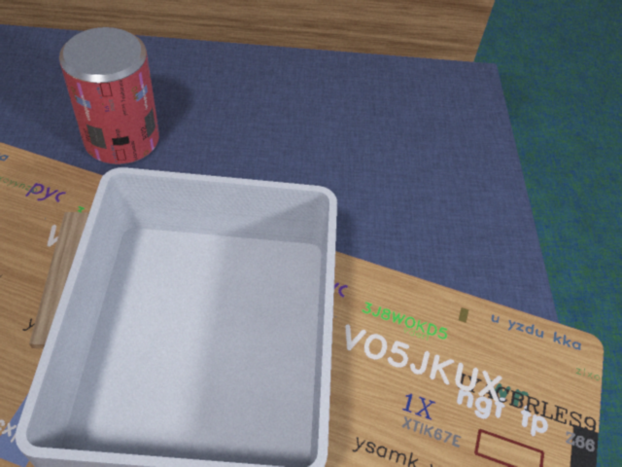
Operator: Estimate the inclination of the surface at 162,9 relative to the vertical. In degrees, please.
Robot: 0 deg
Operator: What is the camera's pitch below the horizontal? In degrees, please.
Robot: 53 deg
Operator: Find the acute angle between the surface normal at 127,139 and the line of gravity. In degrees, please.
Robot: 90 deg
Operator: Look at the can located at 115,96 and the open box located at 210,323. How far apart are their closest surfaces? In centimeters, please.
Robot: 8 cm
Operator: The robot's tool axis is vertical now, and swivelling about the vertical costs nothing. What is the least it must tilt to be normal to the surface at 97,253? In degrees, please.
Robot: 90 deg
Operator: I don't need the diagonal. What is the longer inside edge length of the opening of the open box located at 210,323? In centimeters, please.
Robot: 22 cm
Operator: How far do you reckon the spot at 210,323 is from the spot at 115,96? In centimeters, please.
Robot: 21 cm
